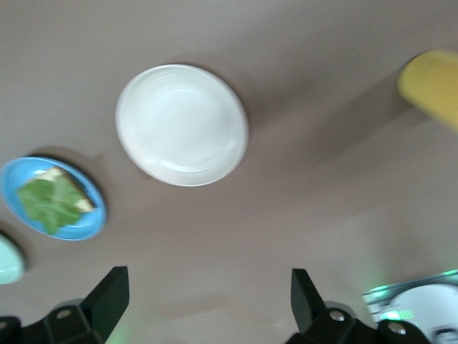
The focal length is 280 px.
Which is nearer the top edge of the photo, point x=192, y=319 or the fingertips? The fingertips
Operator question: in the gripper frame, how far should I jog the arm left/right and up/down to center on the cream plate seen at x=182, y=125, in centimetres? Left by 6.4 cm; up by 10.2 cm
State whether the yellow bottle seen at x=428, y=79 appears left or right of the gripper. Right
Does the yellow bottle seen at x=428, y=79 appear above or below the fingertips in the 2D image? Above
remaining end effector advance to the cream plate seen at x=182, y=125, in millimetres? 292 mm
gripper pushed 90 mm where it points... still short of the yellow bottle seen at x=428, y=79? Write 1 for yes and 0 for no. 1
